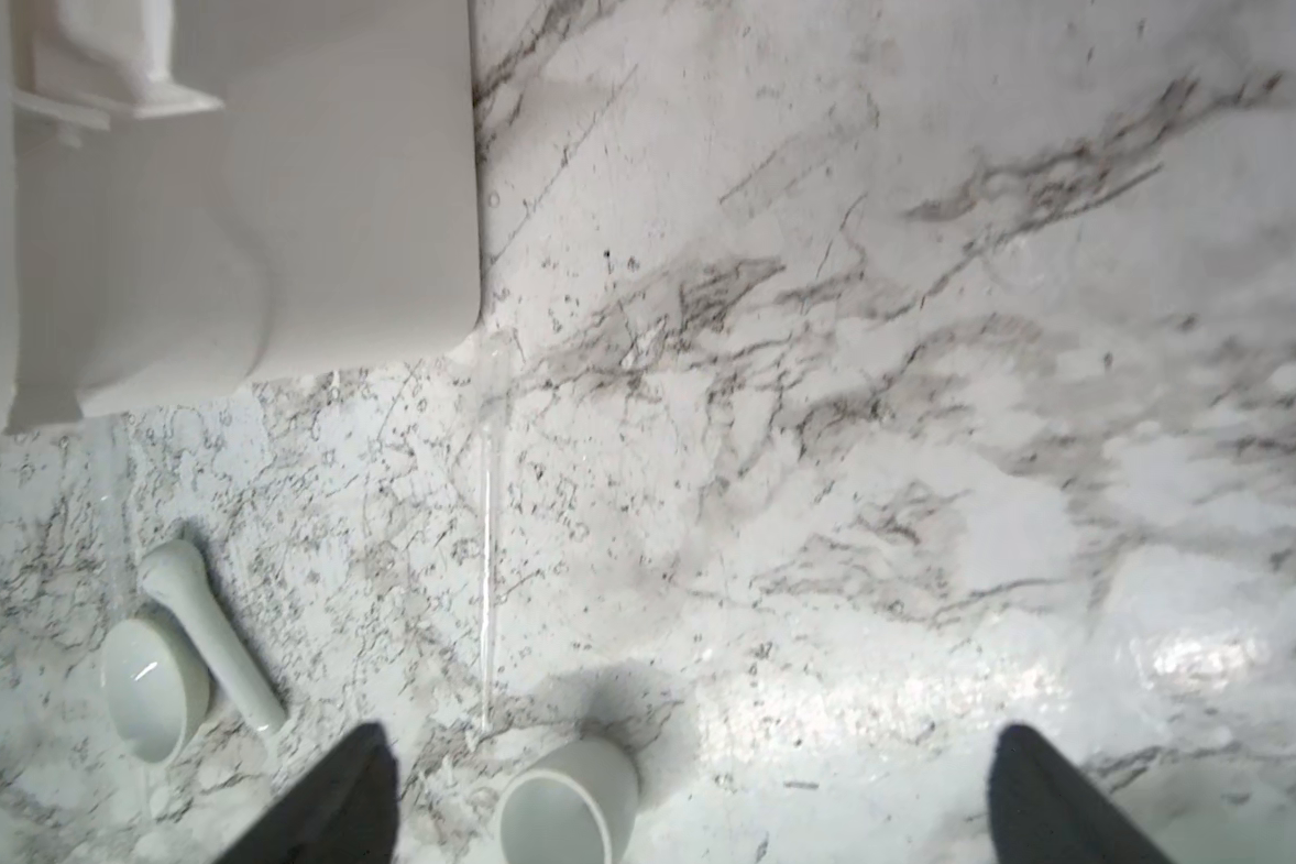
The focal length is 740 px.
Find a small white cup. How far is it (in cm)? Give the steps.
Pixel: (569, 807)
Endpoints: (511, 786), (625, 850)
Size in pixels = √((625 - 511)² + (850 - 786)²) = 131 px
Real size ≈ 4.4 cm
Distance = focal length · real size / size in pixels = 740 · 4.4 / 131 = 24.9 cm
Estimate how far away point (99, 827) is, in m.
0.391
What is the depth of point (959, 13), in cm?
22.2
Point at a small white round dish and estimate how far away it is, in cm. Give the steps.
Pixel: (158, 688)
Endpoints: (116, 625), (186, 742)
Size in pixels = √((186 - 116)² + (742 - 625)²) = 136 px
Real size ≈ 6.1 cm
Distance = focal length · real size / size in pixels = 740 · 6.1 / 136 = 33.2 cm
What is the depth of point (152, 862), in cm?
37.4
